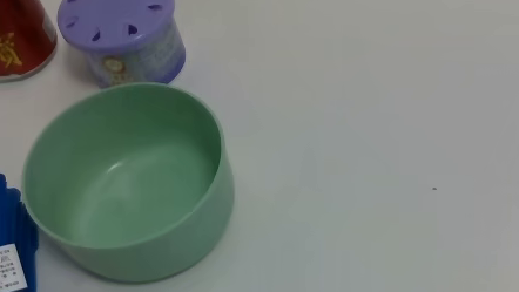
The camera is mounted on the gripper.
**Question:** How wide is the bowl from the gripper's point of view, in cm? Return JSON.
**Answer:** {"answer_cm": 11.6}

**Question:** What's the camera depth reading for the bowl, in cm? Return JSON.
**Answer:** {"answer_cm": 46.9}

